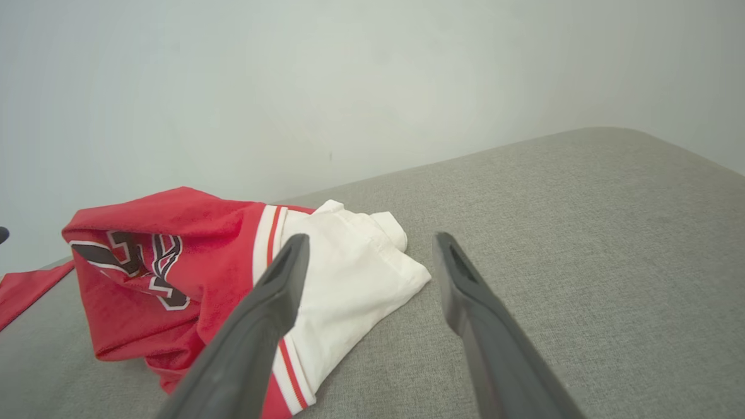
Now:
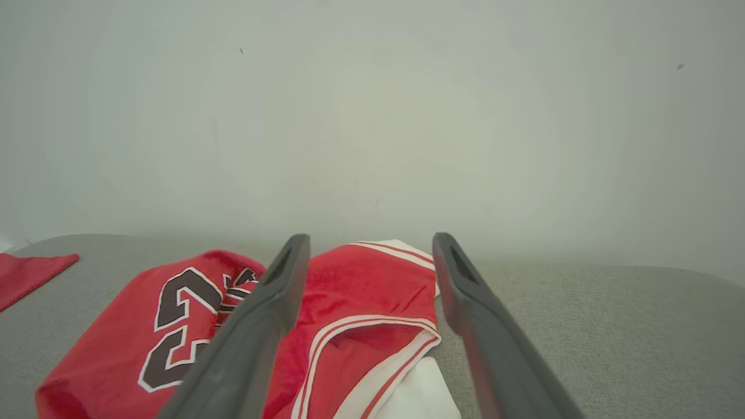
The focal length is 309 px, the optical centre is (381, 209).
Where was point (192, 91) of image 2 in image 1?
[176, 106]
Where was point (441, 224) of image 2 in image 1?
[415, 159]
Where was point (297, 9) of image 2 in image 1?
[247, 10]
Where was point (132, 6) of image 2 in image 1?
[106, 47]
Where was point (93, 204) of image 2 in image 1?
hidden
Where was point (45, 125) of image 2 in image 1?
[48, 179]
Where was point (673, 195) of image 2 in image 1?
[589, 76]
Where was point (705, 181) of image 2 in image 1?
[610, 56]
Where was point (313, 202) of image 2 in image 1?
[305, 173]
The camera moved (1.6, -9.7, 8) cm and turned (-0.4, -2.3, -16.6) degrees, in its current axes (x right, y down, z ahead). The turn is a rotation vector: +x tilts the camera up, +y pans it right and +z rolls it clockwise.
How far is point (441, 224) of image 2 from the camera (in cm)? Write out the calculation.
Match in image 1: (415, 159)
Lens distortion: small
Corrected for the turn = (415, 159) rotated by (0.4, 2.3, 16.6) degrees = (441, 170)
Shift in y = 170 - 224 = -54 px
Pixels from centre = 170 - 209 = -39 px
Depth = (focal length × move down - pixels from centre × move ahead) / shift = (309 × (-9.7) - (-39) × 8) / (-54) = (-2997.3 - (-312)) / (-54) = -2685.3 / (-54) = 49.7 cm
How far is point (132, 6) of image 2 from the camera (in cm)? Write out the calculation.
Match in image 1: (106, 47)
Lens distortion: too large to triangulate
Estimated depth ≈ 41.2 cm
